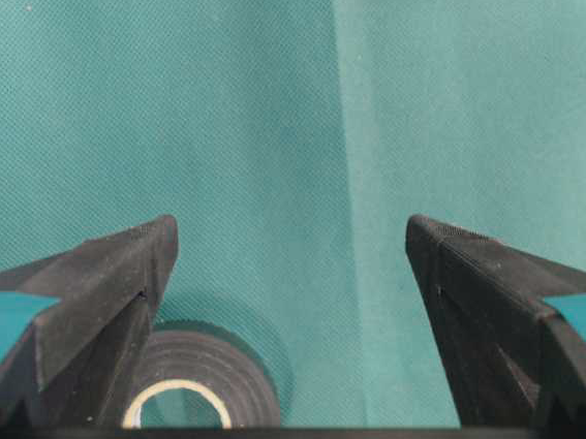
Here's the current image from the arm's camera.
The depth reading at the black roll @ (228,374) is 218 mm.
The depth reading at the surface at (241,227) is 239 mm.
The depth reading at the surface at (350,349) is 243 mm.
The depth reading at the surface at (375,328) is 243 mm.
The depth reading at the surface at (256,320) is 240 mm.
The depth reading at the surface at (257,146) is 239 mm.
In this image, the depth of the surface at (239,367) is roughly 219 mm.
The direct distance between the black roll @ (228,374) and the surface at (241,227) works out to 53 mm.
